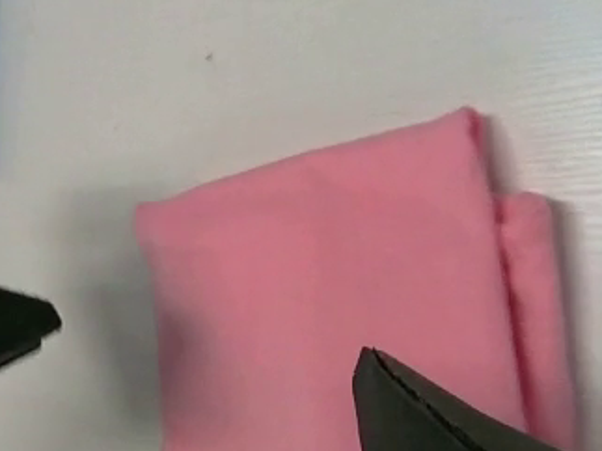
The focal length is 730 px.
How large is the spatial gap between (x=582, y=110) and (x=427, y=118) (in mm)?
60

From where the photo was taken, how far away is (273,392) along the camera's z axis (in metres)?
0.338

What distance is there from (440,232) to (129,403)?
236mm

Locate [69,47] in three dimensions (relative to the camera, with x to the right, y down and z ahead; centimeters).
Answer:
(-15.6, -12.1, 48.6)

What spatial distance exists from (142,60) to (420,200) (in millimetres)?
213

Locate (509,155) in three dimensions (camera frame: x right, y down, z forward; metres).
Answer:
(0.078, -0.026, 0.294)

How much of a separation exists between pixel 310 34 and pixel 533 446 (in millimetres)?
284

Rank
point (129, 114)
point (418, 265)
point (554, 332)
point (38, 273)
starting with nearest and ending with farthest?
point (554, 332), point (418, 265), point (129, 114), point (38, 273)

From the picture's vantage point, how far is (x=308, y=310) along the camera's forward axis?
12.87 inches

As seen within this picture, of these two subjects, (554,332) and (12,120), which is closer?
(554,332)

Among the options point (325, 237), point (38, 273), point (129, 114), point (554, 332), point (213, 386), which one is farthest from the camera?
point (38, 273)

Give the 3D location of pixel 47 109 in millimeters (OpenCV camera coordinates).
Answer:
(-178, -83, 501)

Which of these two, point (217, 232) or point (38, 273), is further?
point (38, 273)

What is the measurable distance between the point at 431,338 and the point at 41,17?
37.5cm

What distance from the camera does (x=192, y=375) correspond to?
37.1 cm

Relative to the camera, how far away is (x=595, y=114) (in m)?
0.275

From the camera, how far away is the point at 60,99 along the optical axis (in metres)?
0.491

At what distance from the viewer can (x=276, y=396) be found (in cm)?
33.7

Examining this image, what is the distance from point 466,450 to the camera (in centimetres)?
9.6

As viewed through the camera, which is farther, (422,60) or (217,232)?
(217,232)

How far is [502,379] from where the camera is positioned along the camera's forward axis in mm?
268

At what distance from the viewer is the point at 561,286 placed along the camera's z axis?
0.279 meters

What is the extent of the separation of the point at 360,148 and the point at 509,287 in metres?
0.086
